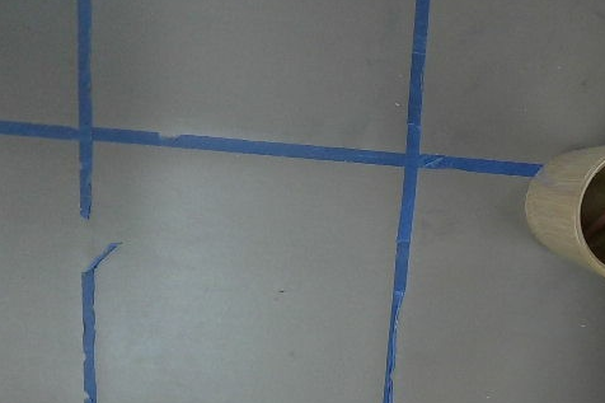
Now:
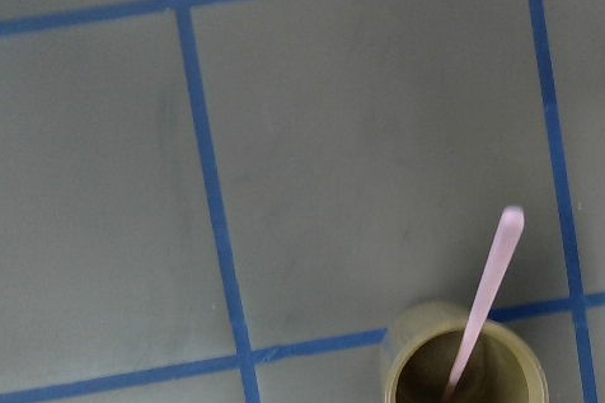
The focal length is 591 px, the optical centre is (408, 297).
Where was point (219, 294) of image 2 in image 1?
[405, 94]
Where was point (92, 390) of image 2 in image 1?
[273, 153]
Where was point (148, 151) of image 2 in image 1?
out of view
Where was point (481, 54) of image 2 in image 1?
out of view
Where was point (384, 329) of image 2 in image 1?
[540, 165]
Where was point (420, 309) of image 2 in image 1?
[587, 148]
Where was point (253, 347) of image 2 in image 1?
[421, 151]
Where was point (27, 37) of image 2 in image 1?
out of view
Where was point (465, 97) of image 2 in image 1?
out of view
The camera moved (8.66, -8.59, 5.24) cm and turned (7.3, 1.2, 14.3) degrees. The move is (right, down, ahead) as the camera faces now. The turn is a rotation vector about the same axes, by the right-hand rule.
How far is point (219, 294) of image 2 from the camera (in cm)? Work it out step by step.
Same point in image 1: (405, 94)
Lens distortion: small
With the camera's turn undone = (405, 94) rotated by (-7.3, -1.2, -14.3) degrees = (354, 182)
Parallax in x = 354 − 219 = 135 px
Pixels from centre = 354 − 408 = -54 px
Depth = (focal length × move right − pixels from centre × move ahead) / parallax = (591 × 8.66 − (-54) × 5.24) / 135 = (5118.06 − (-282.96)) / 135 = 5401.02 / 135 = 40.0 cm
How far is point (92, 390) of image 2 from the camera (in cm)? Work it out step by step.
Same point in image 1: (273, 153)
Lens distortion: small
With the camera's turn undone = (273, 153) rotated by (-7.3, -1.2, -14.3) degrees = (241, 268)
Parallax in x = 241 − 92 = 149 px
Pixels from centre = 241 − 408 = -167 px
Depth = (focal length × move right − pixels from centre × move ahead) / parallax = (591 × 8.66 − (-167) × 5.24) / 149 = (5118.06 − (-875.08)) / 149 = 5993.14 / 149 = 40.2 cm
